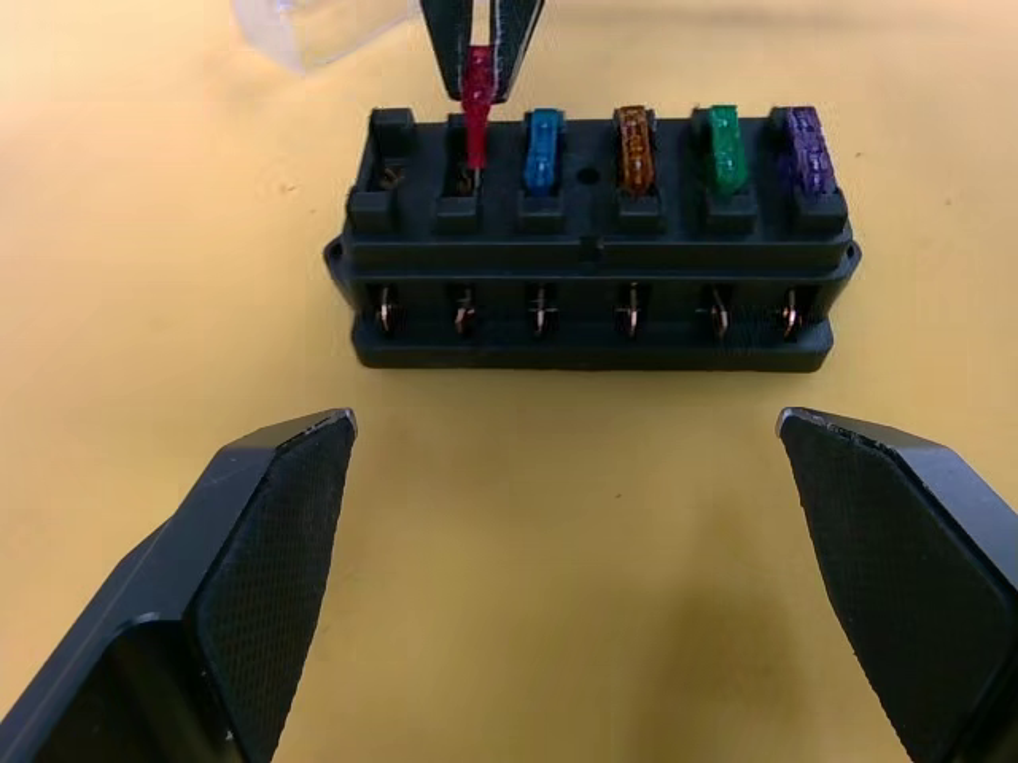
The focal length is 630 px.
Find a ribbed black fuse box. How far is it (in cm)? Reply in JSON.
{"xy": [716, 269], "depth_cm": 11.1}
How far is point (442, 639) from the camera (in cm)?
9.7
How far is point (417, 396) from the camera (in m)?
0.13
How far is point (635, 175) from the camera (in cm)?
10.8
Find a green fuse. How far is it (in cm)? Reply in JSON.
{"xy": [726, 135], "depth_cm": 11.2}
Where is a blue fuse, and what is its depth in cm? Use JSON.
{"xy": [546, 120], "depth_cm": 11.7}
